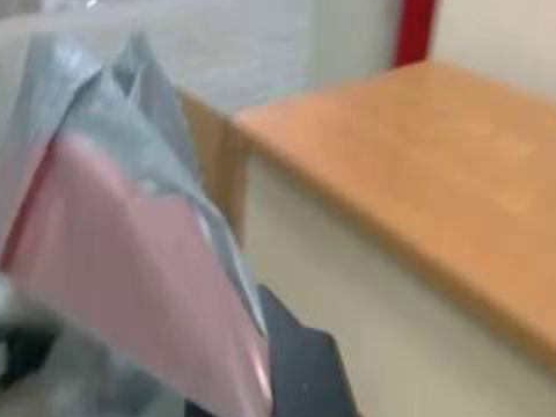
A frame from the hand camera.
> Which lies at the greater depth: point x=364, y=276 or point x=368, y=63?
Point x=368, y=63
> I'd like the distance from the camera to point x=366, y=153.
54.3 centimetres
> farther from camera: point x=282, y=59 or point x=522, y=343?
Point x=282, y=59
